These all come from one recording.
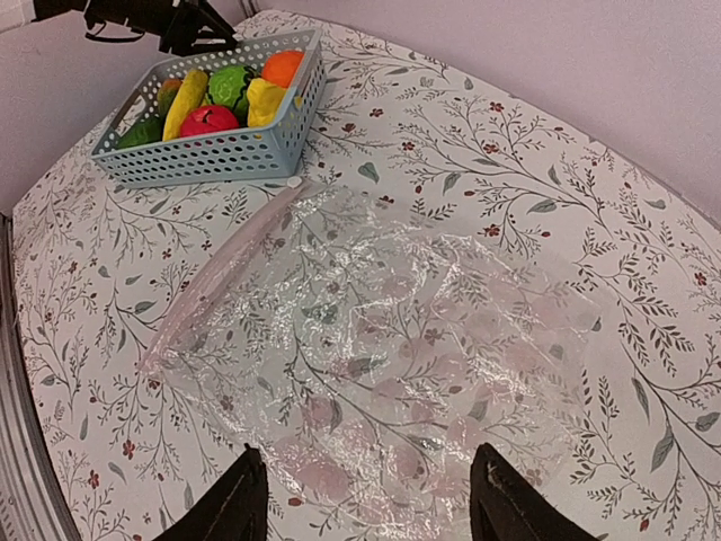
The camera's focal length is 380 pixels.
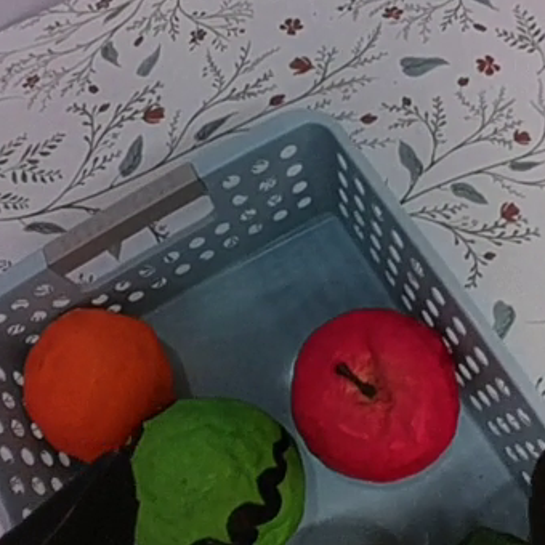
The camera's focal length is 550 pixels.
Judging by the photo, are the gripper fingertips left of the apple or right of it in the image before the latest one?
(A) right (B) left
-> A
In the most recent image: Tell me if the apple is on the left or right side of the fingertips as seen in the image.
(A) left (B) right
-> B
